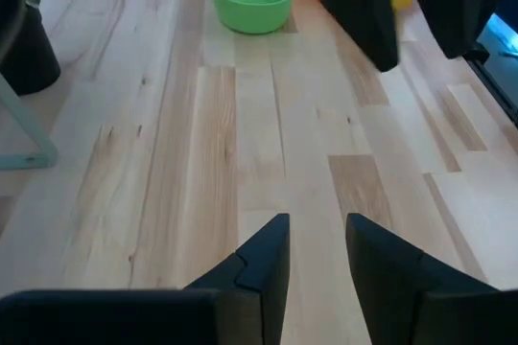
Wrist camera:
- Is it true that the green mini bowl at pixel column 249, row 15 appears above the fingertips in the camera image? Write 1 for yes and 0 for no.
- 1
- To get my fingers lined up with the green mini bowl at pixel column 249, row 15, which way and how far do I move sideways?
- left: 6.6 centimeters
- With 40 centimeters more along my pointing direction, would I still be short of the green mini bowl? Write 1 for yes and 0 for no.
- 0
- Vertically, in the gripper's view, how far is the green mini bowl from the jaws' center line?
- up: 11.3 centimeters
